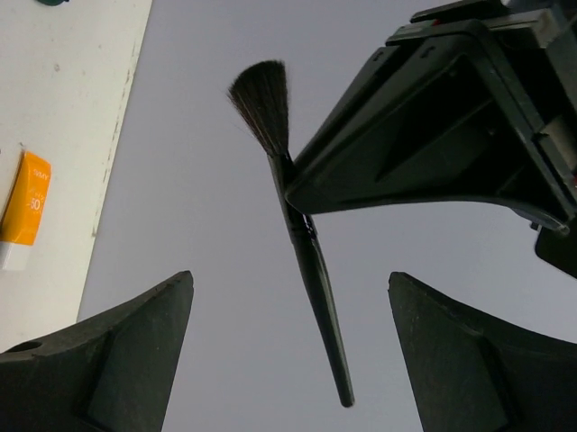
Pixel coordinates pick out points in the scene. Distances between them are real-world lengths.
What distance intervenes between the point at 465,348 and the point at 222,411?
0.560m

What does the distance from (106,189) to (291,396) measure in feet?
1.394

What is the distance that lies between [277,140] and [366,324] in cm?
47.0

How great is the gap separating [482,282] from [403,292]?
0.501m

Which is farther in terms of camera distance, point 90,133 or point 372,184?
point 90,133

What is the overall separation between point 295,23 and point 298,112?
13.8 cm

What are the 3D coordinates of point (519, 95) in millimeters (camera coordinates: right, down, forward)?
(76, -41, 118)

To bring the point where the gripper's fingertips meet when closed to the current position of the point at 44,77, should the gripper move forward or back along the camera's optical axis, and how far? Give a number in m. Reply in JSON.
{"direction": "forward", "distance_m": 0.201}

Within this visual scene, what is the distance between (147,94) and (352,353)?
1.649ft

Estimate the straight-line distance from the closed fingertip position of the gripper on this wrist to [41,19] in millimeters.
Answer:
362

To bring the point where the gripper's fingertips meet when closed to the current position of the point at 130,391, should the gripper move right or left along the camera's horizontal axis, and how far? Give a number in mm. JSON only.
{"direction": "left", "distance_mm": 38}

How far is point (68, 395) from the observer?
6.3cm

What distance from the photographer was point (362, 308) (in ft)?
1.798

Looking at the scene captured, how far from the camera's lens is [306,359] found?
1.812 feet

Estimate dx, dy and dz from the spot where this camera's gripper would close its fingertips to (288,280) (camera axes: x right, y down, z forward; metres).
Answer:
(-0.004, 0.072, 0.400)

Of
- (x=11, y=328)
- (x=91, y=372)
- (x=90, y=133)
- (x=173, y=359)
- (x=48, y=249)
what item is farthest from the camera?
(x=90, y=133)

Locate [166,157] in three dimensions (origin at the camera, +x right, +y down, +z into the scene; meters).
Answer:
(-0.191, -0.093, 0.533)

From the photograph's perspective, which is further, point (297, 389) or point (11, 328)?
point (297, 389)

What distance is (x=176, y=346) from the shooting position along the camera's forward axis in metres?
0.120

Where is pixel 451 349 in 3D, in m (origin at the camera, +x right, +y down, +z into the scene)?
(0.039, 0.032, 0.086)

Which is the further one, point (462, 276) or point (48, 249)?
point (462, 276)

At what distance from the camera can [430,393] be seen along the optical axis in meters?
0.099

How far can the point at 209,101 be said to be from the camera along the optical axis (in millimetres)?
536

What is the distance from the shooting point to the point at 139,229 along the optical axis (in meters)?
0.532

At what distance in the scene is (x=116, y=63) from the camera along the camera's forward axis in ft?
1.540

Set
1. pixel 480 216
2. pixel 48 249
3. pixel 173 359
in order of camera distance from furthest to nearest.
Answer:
pixel 480 216 > pixel 48 249 > pixel 173 359

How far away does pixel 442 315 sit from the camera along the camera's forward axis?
9.1 cm
